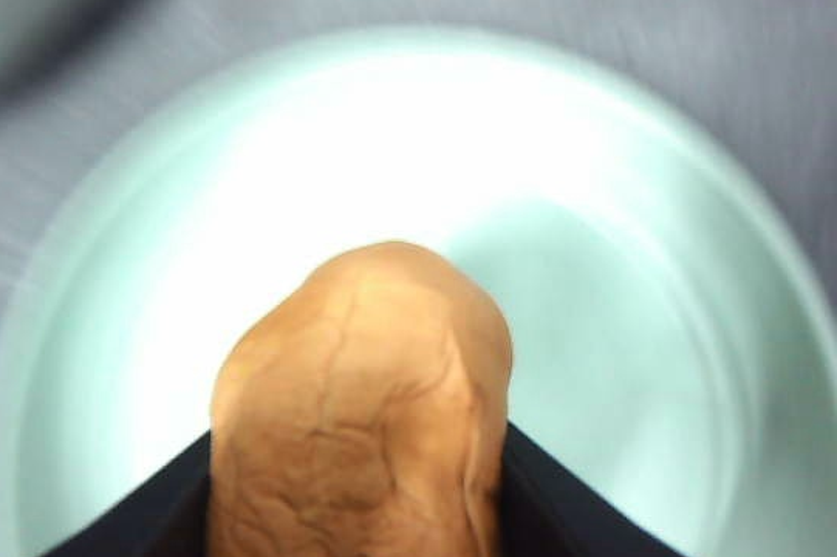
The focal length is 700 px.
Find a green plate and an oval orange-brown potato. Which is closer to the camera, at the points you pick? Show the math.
Green plate: pixel (659, 296), depth ≈ 17.2 cm
Oval orange-brown potato: pixel (361, 399), depth ≈ 8.9 cm
Depths: 8.9 < 17.2
Closer: oval orange-brown potato
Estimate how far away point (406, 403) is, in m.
0.089
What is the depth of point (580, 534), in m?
0.085
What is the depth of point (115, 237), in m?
0.196
